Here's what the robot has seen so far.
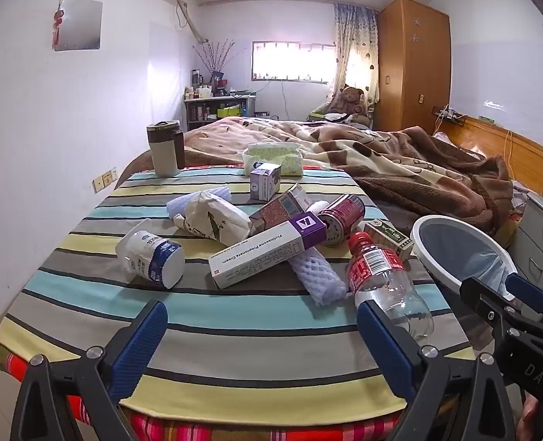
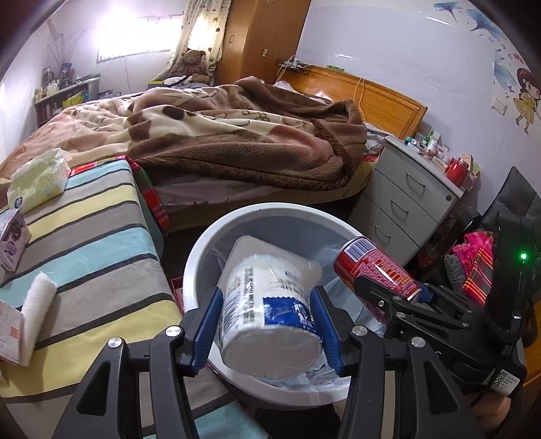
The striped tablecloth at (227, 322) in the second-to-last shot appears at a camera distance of 21 cm.
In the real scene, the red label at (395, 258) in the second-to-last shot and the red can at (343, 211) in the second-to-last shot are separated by 11 cm, point to point.
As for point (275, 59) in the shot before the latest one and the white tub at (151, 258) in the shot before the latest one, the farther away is point (275, 59) in the shot before the latest one.
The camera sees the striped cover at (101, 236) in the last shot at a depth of 18 cm.
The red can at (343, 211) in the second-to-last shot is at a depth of 30 cm.
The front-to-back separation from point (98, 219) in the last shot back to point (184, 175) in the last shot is 23 cm.
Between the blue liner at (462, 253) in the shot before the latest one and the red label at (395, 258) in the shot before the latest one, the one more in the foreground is the red label.
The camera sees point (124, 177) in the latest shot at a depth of 26 cm.
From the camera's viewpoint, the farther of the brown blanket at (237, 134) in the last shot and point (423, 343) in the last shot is the brown blanket at (237, 134) in the last shot.
